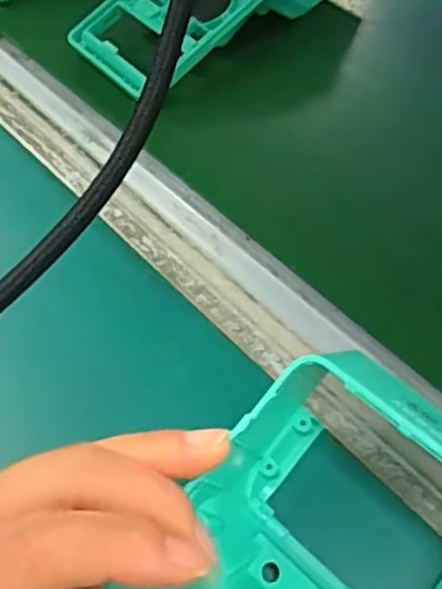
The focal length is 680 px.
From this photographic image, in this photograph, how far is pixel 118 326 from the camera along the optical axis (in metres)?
0.304

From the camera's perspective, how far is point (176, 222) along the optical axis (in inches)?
12.98

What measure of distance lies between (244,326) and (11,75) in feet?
0.744

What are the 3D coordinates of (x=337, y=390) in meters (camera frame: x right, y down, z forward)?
(0.047, 0.038, 0.278)

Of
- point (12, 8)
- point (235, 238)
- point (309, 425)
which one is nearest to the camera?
point (309, 425)

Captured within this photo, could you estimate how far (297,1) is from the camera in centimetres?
40.1

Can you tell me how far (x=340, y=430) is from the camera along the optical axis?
26.8cm

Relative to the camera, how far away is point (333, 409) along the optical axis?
27.3 centimetres

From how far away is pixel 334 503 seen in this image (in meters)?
0.252

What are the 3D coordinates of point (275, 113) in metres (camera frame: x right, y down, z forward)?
(0.031, -0.103, 0.380)

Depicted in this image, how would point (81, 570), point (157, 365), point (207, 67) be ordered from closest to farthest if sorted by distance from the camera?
point (81, 570) → point (157, 365) → point (207, 67)

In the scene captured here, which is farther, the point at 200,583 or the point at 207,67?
the point at 207,67

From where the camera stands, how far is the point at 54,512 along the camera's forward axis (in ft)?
0.584

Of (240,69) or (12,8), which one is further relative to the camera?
(12,8)

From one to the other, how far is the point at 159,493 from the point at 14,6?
37.9 centimetres

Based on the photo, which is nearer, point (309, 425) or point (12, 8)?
point (309, 425)

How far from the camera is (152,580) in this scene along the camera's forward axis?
0.576 ft

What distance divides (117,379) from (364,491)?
0.107 m

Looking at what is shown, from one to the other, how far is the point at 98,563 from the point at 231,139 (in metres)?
0.273

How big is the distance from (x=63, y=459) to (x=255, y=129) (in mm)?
251

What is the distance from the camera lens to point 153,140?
0.380 m

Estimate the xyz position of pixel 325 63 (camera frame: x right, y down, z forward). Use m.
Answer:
(0.064, -0.141, 0.404)

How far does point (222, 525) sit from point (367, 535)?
5.2cm
